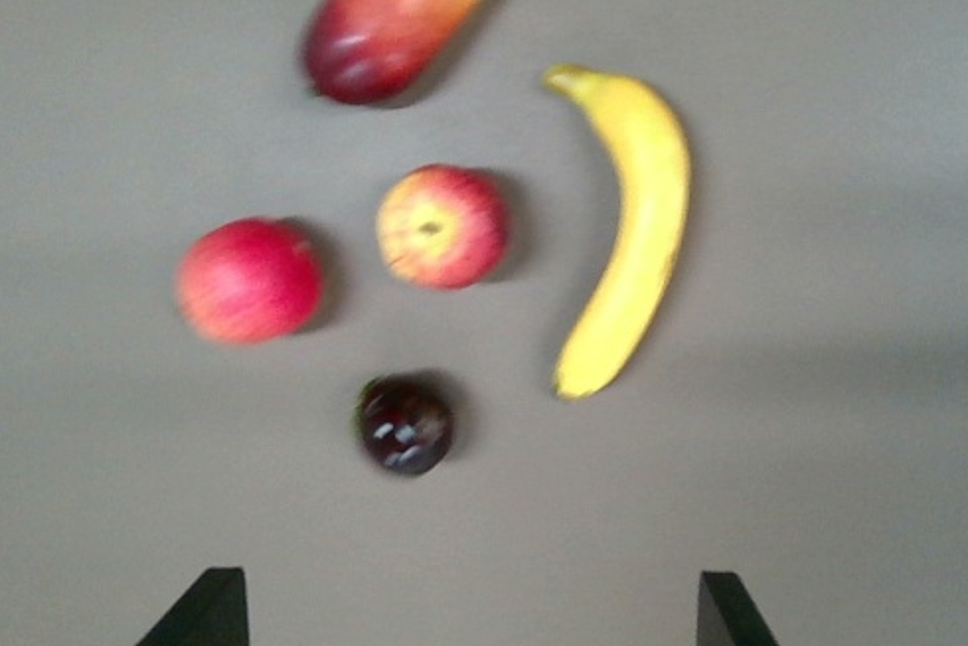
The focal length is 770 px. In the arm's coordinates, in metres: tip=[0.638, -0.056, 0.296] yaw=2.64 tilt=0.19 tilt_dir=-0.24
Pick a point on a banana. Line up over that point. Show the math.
Banana: at (635, 123)
Spot straight below the gripper: (590, 364)
Error right in the image: about 0.026 m
Error up in the image: about 0.132 m
Image right, in the arm's axes = (cos(yaw), sin(yaw)) = (cos(2.64), sin(2.64)) = (-0.877, 0.481)
Image up, in the arm's axes = (-sin(yaw), cos(yaw)) = (-0.481, -0.877)
Move = error right * image right + error up * image up = 0.026 * (-0.877, 0.481) + 0.132 * (-0.481, -0.877) = (-0.086, -0.103) m
Goal = tip + move = (0.638, -0.056) + (-0.086, -0.103) = (0.552, -0.159) m
Distance to move = sqrt((-0.086)^2 + (-0.103)^2) = 0.134 m
Lined up before moving (within 0.02 m)? 0.134 >= 0.02, so no
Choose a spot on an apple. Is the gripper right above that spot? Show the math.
Apple: at (247, 277)
Spot straight below the gripper: (590, 364)
Error right in the image: about -0.189 m
Error up in the image: about 0.053 m
Image right, in the arm's axes = (cos(yaw), sin(yaw)) = (cos(2.64), sin(2.64)) = (-0.877, 0.481)
Image up, in the arm's axes = (-sin(yaw), cos(yaw)) = (-0.481, -0.877)
Move = error right * image right + error up * image up = -0.189 * (-0.877, 0.481) + 0.053 * (-0.481, -0.877) = (0.140, -0.137) m
Goal = tip + move = (0.638, -0.056) + (0.140, -0.137) = (0.778, -0.193) m
Distance to move = sqrt(0.140^2 + (-0.137)^2) = 0.196 m
Lined up (within 0.02 m)? 0.196 >= 0.02, so no
